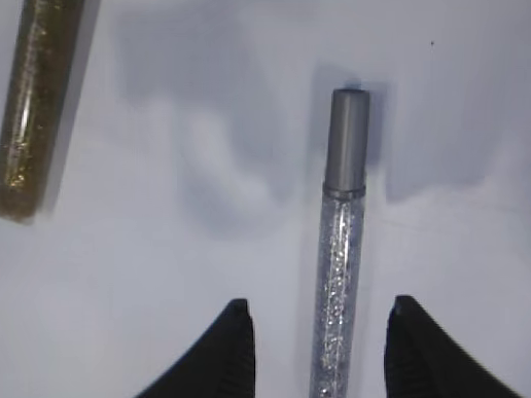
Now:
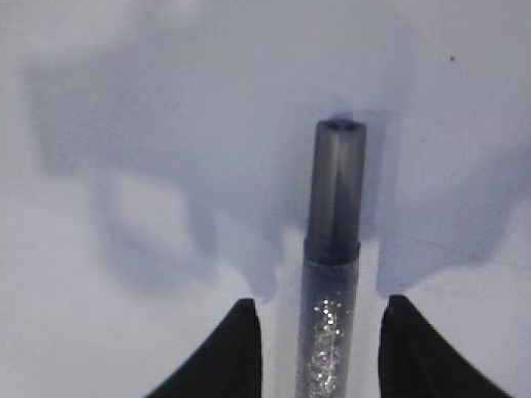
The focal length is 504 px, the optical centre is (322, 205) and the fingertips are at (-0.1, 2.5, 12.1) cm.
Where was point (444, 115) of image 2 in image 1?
[428, 86]
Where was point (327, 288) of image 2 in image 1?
[340, 219]
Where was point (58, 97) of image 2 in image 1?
[143, 45]
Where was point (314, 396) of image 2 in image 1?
[329, 312]
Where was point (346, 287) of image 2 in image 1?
[355, 219]
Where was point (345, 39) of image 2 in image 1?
[355, 26]
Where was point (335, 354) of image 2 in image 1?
[347, 276]
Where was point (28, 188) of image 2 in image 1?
[116, 126]
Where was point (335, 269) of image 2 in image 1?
[346, 205]
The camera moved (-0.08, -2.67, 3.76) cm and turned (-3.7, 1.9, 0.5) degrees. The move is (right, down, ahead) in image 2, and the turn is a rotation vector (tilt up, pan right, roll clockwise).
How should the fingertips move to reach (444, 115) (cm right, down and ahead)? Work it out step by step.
Same point in image 1: (428, 86)
Lens distortion: small
Corrected for the turn = (428, 86) rotated by (3.7, -1.9, -0.5) degrees = (411, 51)
Disparity in y = 51 - 115 = -64 px
Pixels from centre = 51 - 205 = -154 px
Depth = (focal length * move down - pixels from centre * move ahead) / disparity = (504 * (-2.67) - (-154) * 3.76) / (-64) = (-1345.68 - (-579.04)) / (-64) = -766.64 / (-64) = 12.0 cm
Right of the camera = (x - centre x) * depth / focal length = (444 - 322) * 12.0 / 504 = 2.9 cm
Down from the camera = (y - centre y) * depth / focal length = (115 - 205) * 12.0 / 504 = -2.1 cm
Offset = (right, down, depth) - fingertips = (2.9, -2.1, 12.0) - (-0.1, 2.5, 12.1) = (3.0, -4.6, -0.1) cm
Would the fingertips close on that exact spot? no
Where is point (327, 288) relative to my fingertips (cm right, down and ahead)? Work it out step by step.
Same point in image 1: (340, 219)
Lens distortion: small
Corrected for the turn = (340, 219) rotated by (3.7, -1.9, -0.5) degrees = (323, 186)
Disparity in y = 186 - 288 = -102 px
Pixels from centre = 186 - 205 = -19 px
Depth = (focal length * move down - pixels from centre * move ahead) / disparity = (504 * (-2.67) - (-19) * 3.76) / (-102) = (-1345.68 - (-71.44)) / (-102) = -1274.24 / (-102) = 12.5 cm
Right of the camera = (x - centre x) * depth / focal length = (327 - 322) * 12.5 / 504 = 0.1 cm
Down from the camera = (y - centre y) * depth / focal length = (288 - 205) * 12.5 / 504 = 2.1 cm
Offset = (right, down, depth) - fingertips = (0.1, 2.1, 12.5) - (-0.1, 2.5, 12.1) = (0.2, -0.4, 0.4) cm
Would the fingertips close on that exact spot? maybe
